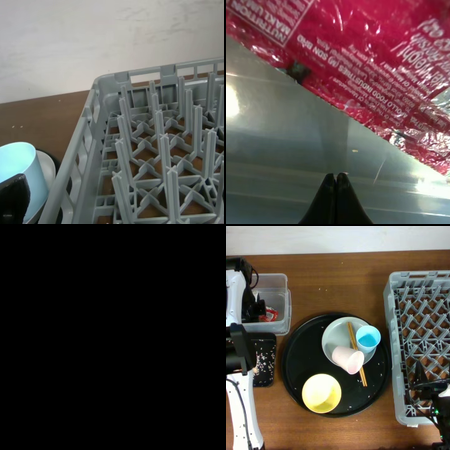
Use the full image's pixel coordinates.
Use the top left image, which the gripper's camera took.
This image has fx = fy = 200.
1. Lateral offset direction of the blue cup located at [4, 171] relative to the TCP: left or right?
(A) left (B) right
(A)
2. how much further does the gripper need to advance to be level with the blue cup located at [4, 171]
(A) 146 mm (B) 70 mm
(A)
